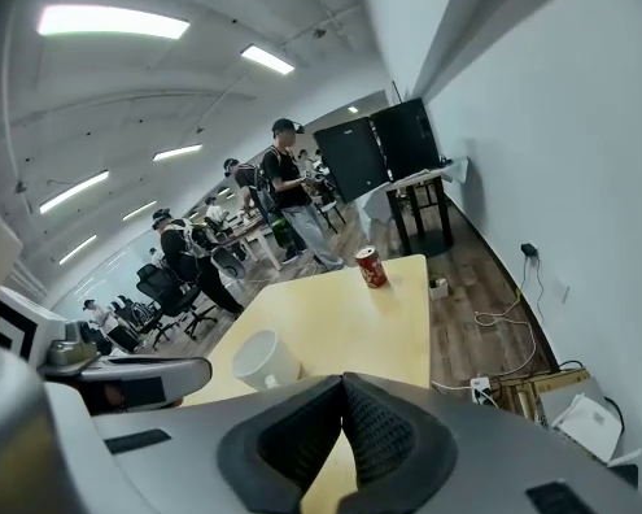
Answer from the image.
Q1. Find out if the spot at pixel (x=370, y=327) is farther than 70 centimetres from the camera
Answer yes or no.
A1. no

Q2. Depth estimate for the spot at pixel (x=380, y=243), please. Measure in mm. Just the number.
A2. 2246

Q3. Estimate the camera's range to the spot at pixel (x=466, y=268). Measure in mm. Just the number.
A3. 1265

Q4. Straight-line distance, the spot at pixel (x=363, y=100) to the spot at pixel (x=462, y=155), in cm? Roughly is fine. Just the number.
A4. 346

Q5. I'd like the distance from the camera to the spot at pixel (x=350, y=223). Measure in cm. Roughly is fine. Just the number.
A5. 335

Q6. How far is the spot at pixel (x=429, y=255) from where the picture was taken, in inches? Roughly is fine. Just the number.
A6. 64

